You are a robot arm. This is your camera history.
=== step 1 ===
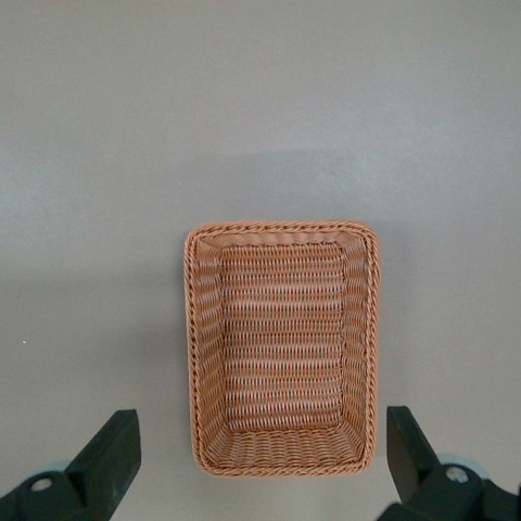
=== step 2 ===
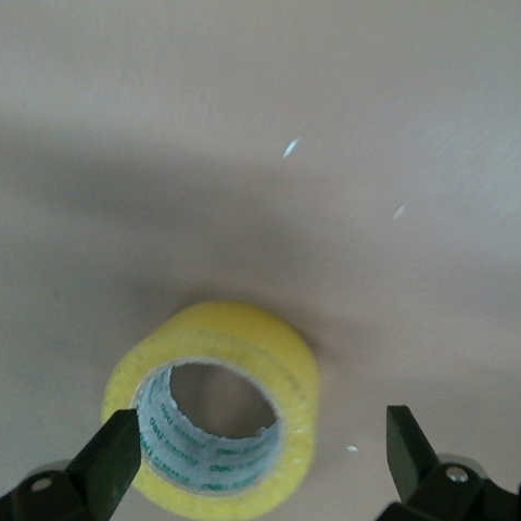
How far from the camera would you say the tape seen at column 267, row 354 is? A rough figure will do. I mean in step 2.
0.19 meters.
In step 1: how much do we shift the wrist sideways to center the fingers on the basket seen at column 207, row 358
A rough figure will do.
Left by 0.10 meters.
